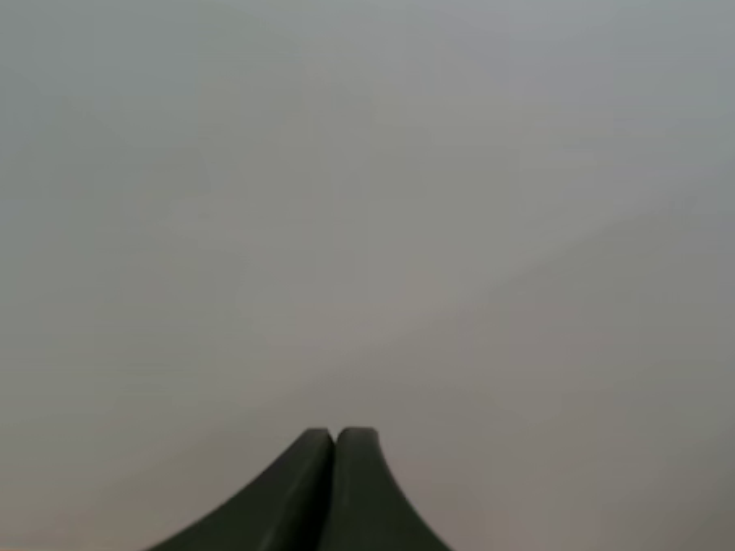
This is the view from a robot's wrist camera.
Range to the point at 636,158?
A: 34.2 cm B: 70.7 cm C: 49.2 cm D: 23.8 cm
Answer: A
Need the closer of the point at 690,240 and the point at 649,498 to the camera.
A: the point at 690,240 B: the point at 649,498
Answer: A
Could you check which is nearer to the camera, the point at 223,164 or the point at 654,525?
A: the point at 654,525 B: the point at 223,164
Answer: B
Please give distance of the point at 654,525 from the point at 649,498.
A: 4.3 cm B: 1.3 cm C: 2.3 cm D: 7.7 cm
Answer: A
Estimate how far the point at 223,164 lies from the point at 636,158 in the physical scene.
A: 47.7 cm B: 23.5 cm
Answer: B
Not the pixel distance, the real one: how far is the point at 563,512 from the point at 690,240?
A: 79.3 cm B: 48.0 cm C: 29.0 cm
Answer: C
